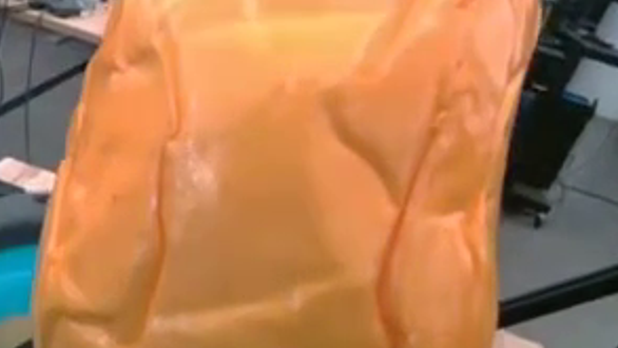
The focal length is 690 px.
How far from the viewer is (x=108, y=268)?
6.8 cm

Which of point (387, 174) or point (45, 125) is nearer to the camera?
point (387, 174)

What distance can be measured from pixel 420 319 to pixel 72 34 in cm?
207.5

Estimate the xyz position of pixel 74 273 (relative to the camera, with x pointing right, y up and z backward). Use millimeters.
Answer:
(-25, -10, -70)

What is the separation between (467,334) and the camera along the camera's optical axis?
0.240ft

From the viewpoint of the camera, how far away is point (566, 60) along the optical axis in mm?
3947

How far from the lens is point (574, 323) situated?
10.320 ft

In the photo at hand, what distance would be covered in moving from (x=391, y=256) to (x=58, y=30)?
2083 mm

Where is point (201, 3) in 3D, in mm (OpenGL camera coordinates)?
(-11, 18, -72)

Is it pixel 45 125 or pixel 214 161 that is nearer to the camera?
pixel 214 161

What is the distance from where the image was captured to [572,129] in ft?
13.323

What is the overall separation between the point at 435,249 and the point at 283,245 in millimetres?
16

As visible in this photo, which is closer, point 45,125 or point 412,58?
point 412,58

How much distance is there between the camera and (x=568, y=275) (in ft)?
11.894

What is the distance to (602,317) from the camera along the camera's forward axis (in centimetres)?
331.3

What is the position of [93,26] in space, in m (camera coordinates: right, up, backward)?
(-0.653, 0.450, -2.034)

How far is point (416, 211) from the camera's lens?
71 millimetres

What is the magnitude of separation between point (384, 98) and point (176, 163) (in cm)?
2.1

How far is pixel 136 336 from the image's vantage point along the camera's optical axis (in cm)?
6.6
